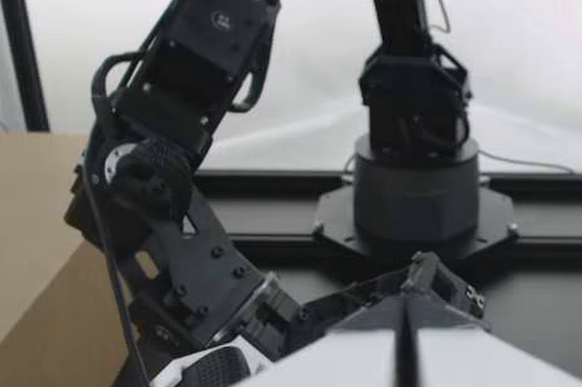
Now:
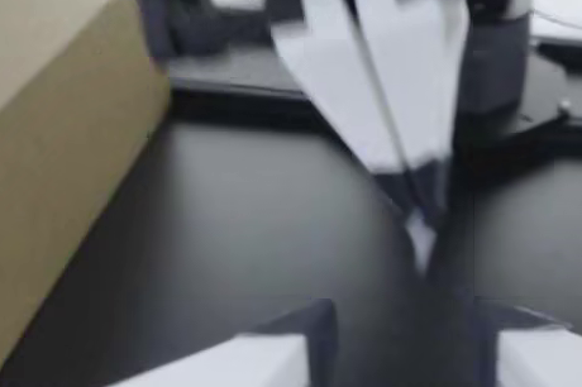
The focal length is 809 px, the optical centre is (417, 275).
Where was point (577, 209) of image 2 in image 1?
[533, 311]
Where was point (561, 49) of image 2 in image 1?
[507, 182]
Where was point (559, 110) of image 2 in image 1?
[509, 231]
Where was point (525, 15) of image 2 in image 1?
[474, 157]
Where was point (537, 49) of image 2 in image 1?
[487, 184]
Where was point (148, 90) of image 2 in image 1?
hidden
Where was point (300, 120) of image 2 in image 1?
[292, 261]
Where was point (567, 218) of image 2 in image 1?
[525, 319]
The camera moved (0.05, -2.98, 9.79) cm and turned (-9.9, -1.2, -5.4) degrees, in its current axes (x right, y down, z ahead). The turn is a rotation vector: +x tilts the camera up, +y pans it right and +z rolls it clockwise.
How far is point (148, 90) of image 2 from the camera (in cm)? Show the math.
Match in image 1: hidden, so can't triangulate
Depth ≈ 59.4 cm
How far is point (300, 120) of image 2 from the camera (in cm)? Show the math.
Match in image 1: (292, 261)
Lens distortion: small
Without the rotation = (292, 261) rotated by (9.9, 1.2, 5.4) degrees = (316, 109)
Parallax in x = 316 - 300 = 16 px
Pixels from centre = 316 - 417 = -101 px
Depth = (focal length × move right - pixels from centre × move ahead) / parallax = (809 × 0.05 - (-101) × 9.79) / 16 = (40.45 - (-988.79)) / 16 = 1029.24 / 16 = 64.3 cm
